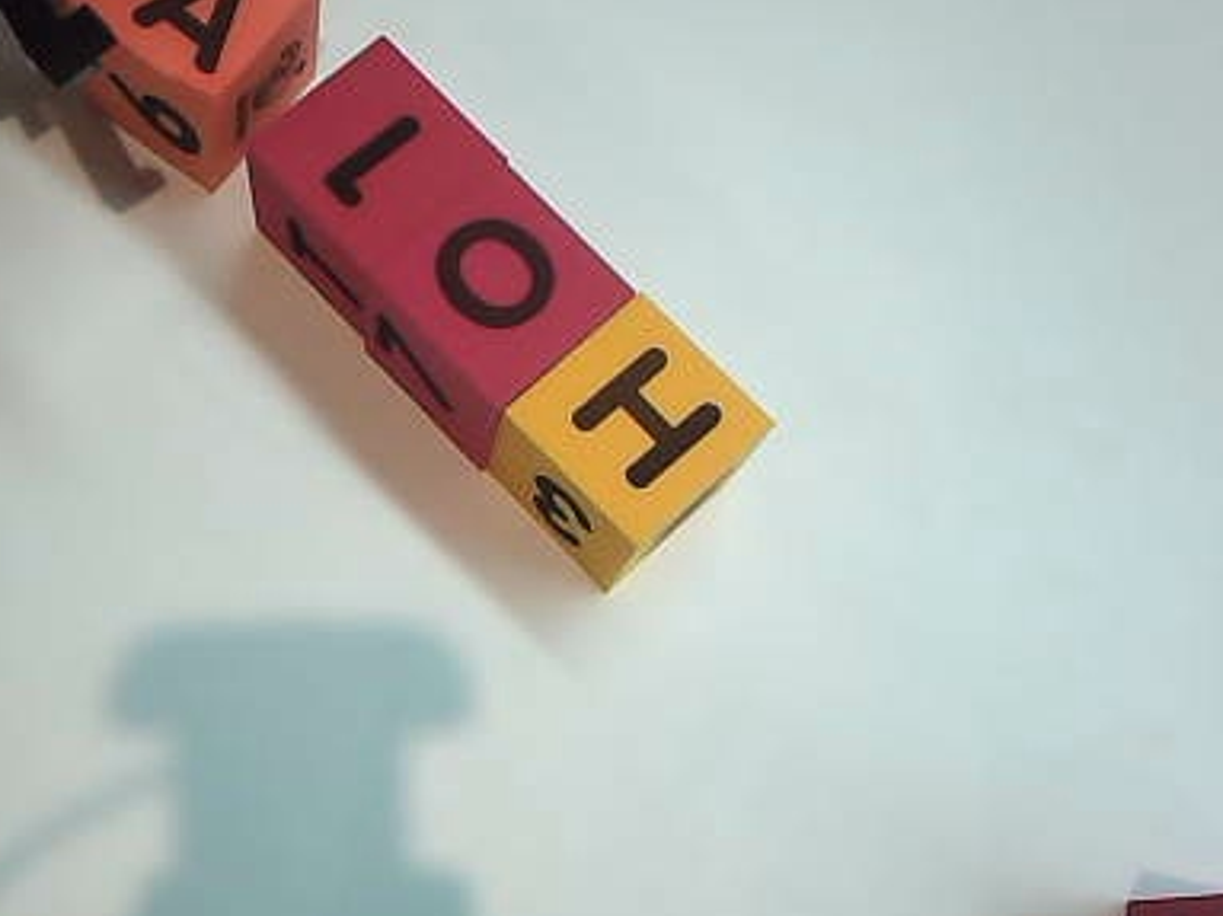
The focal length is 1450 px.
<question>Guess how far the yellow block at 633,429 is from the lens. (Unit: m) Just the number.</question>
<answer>0.350</answer>
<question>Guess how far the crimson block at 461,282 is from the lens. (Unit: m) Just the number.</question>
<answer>0.358</answer>
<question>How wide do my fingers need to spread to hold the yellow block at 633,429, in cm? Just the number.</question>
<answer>6.1</answer>
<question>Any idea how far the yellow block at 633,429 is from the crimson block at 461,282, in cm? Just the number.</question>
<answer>5.6</answer>
